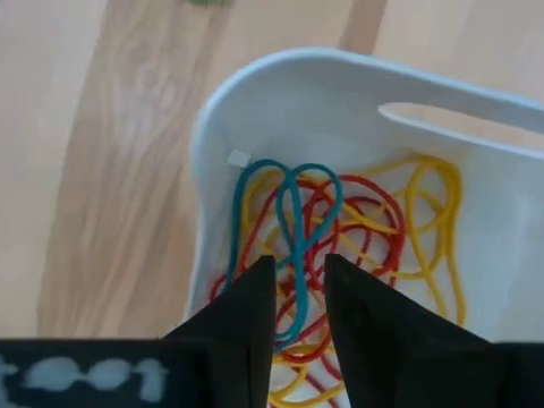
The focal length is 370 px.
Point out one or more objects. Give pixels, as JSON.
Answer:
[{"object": "teal band", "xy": [290, 227]}]

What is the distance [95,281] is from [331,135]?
116mm

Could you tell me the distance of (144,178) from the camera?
0.15 metres

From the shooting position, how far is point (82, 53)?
14.2cm

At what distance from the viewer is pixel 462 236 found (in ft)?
0.50

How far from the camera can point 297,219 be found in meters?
0.14

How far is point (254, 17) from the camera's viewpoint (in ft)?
0.46

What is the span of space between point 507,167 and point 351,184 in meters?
0.07

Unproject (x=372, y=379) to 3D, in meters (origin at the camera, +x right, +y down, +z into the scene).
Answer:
(0.019, 0.033, 0.069)

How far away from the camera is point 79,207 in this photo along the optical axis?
0.495 ft

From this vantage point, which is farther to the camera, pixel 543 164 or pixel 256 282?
pixel 543 164

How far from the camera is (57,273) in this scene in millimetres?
155

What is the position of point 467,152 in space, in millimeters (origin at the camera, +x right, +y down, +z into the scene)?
(79, -21, 149)

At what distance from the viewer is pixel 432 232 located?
0.15m

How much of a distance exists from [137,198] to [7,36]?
0.260 ft

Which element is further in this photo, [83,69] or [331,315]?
[83,69]
